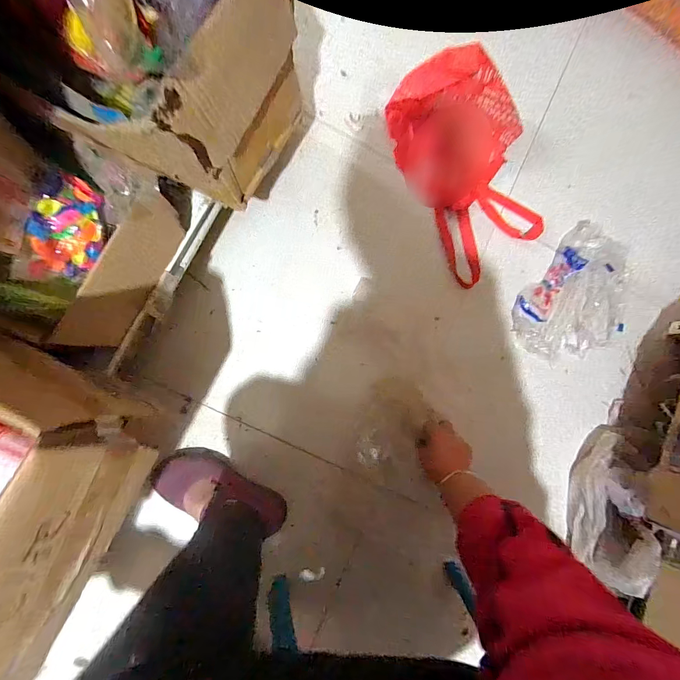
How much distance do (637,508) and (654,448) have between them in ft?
0.384

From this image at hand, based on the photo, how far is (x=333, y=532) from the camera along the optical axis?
0.659 m

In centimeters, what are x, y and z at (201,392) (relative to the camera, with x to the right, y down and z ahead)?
(-25.5, 9.6, 65.2)

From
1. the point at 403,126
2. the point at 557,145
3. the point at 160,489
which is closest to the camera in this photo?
the point at 160,489

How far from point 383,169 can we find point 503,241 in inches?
11.46

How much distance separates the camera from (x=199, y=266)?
662 millimetres

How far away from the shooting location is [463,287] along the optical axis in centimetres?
71.7

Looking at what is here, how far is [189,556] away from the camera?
1.693 feet

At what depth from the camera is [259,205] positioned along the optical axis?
26.90 inches

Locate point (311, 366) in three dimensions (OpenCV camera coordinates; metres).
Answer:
(-0.056, 0.051, 0.684)

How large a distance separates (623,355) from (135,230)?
0.926 metres

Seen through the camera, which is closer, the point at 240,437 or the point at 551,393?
the point at 240,437

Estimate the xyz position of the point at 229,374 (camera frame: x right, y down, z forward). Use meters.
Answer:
(-0.206, 0.064, 0.660)

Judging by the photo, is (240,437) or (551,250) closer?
(240,437)

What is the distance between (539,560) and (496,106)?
803mm

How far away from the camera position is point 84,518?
322 mm

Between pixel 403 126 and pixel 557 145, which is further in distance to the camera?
pixel 557 145

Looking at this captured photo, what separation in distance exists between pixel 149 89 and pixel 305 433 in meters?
0.548

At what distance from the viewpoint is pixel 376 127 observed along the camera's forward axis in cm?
71.2

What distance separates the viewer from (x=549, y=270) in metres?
0.737

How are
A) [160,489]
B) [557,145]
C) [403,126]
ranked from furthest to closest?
[557,145]
[403,126]
[160,489]

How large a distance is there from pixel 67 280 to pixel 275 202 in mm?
397

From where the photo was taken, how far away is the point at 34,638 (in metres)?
0.328
